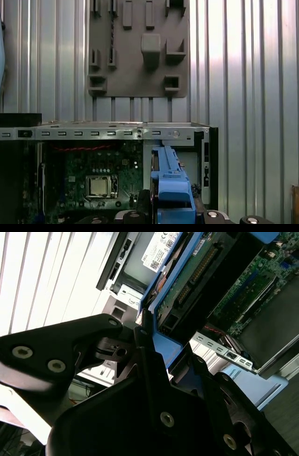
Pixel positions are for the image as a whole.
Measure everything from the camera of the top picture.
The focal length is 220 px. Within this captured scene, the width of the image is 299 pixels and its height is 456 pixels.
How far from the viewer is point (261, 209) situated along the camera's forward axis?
458mm

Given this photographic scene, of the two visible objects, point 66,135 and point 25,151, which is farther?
point 25,151

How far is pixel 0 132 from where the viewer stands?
29.7 centimetres

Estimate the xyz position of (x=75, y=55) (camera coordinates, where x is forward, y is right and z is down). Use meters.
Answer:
(0.468, -0.157, -0.120)

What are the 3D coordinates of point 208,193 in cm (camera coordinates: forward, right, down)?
(29.7, 8.0, 11.0)

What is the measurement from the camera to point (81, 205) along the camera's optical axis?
0.449 metres

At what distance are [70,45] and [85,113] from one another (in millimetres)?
148

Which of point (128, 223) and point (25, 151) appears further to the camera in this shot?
point (25, 151)

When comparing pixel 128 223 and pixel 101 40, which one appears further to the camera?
pixel 101 40

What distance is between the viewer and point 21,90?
0.468m

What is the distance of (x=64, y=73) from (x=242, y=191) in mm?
449

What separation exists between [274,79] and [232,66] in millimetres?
94

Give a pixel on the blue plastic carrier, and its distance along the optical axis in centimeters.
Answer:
[172,191], 12.3 centimeters

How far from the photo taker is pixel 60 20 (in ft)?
1.542

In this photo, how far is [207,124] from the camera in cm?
46.2

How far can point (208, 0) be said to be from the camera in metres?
0.466

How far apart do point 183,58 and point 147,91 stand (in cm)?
9.9

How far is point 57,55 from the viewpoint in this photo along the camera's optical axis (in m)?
0.469
